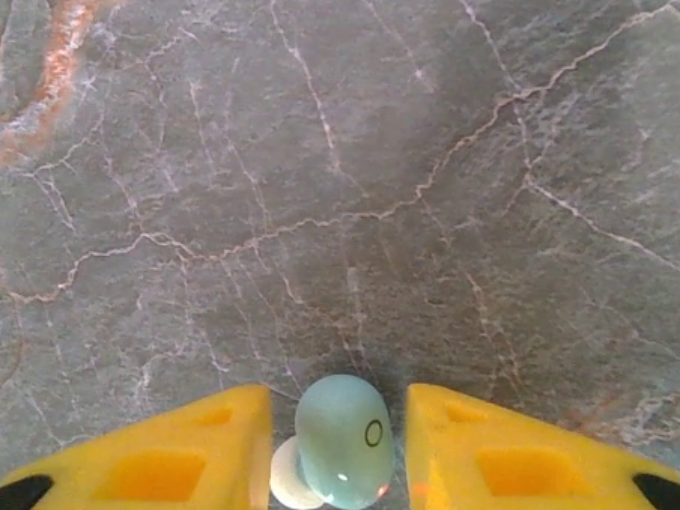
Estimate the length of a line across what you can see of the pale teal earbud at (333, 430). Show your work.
Physical size ≈ 2.0 cm
Endpoints: (331, 504), (335, 374)
Size in the image = √((335 - 331)² + (504 - 374)²) = 130 px
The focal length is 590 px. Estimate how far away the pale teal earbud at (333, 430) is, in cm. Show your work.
Depth = focal length × physical size / size in the image = 590 × 2.0 / 130 = 9.1 cm
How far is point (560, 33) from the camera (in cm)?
8.4
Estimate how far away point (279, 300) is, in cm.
10.5
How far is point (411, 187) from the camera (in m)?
0.094
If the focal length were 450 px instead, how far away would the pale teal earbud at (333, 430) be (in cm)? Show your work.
Depth = focal length × physical size / size in the image = 450 × 2.0 / 130 = 6.9 cm
